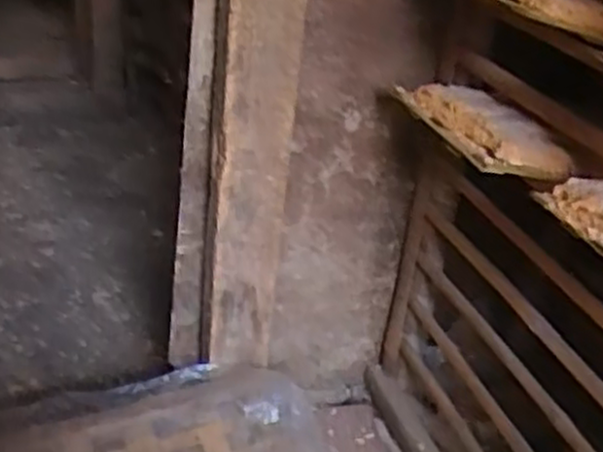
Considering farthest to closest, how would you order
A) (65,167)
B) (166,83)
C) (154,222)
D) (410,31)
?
(166,83)
(65,167)
(154,222)
(410,31)

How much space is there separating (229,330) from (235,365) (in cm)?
5.5

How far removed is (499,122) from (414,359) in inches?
17.03

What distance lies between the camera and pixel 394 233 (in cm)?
109.0

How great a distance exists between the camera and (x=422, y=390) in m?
1.147

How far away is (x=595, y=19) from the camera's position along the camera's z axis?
733 mm

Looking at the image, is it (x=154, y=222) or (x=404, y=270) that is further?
(x=154, y=222)

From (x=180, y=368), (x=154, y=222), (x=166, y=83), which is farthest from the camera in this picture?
(x=166, y=83)

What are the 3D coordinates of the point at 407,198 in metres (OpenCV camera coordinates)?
(0.148, -0.038, 1.065)

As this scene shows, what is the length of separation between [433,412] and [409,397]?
0.042 metres

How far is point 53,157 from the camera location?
1.871m

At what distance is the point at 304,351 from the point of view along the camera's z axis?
1.162 metres

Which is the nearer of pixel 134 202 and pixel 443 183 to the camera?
pixel 443 183

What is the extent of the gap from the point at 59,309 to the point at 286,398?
22.13 inches

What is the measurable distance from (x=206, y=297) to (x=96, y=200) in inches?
33.18

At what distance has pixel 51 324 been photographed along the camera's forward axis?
4.433ft

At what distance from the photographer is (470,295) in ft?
3.360

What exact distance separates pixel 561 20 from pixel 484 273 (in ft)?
1.212

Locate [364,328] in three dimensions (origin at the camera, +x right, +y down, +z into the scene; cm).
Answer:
(9.5, 15.3, 116.0)

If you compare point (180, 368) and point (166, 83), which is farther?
point (166, 83)

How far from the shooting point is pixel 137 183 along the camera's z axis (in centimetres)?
174.2

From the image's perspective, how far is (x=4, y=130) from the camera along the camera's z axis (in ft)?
6.855

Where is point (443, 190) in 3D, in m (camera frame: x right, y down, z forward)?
(0.187, -0.047, 1.013)
